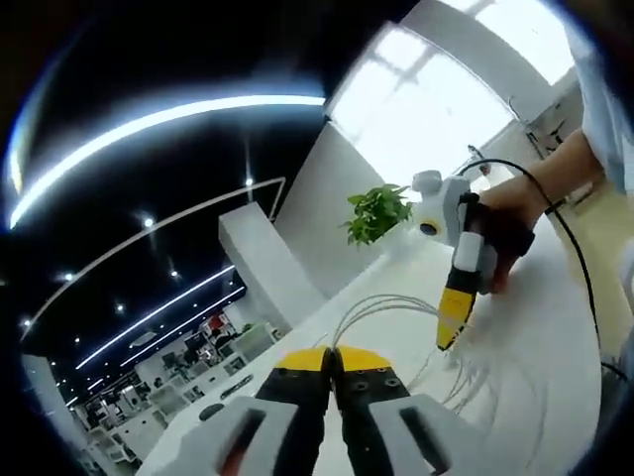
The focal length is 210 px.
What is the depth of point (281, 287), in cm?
284.8
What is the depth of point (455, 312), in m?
0.15
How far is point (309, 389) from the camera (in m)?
0.07
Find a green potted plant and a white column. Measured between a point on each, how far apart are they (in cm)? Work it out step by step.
Green potted plant: pixel (381, 208), depth ≈ 89.1 cm
White column: pixel (280, 287), depth ≈ 284.2 cm
Offset across the image ≈ 112.5 cm
Depth offset = 284.2 − 89.1 = 195.1 cm
Distance = √(offset across the image² + depth offset²) = √(112.5² + 195.1²) = 225.2 cm
